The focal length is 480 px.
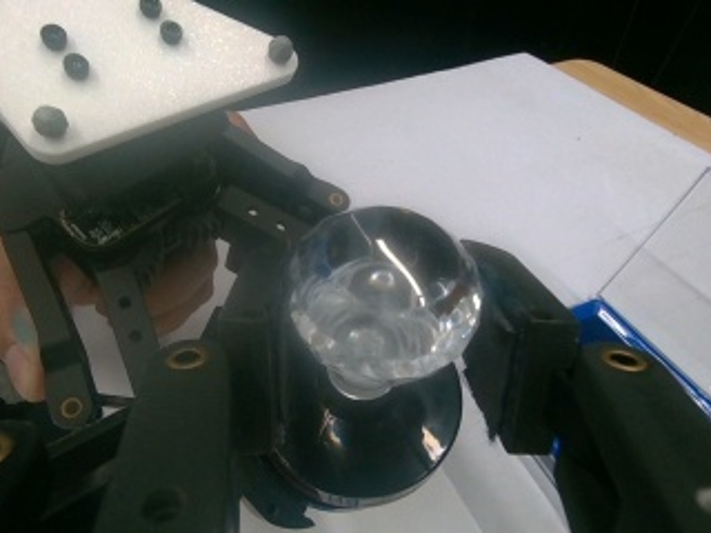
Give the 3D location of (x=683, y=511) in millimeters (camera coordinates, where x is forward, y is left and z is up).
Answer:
(47, -31, -24)

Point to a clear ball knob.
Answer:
(383, 294)

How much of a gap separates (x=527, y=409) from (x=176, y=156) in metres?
0.107

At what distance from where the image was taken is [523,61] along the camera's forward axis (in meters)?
0.537

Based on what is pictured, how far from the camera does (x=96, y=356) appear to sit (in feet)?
0.832

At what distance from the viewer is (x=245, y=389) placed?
0.249 feet

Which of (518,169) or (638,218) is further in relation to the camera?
(518,169)

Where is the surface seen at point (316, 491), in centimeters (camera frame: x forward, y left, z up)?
(9.5, 0.8, -4.5)

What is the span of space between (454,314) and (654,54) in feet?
4.936

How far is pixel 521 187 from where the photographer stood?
371 millimetres

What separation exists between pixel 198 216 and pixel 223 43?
6.2cm

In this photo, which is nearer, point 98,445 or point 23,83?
point 98,445

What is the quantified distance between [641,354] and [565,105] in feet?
1.494

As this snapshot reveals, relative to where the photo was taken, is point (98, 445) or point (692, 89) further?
point (692, 89)

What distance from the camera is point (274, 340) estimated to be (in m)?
0.080

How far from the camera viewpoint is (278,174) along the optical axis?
6.40 inches

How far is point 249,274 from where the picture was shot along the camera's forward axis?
0.089 m

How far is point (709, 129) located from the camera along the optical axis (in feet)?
1.550
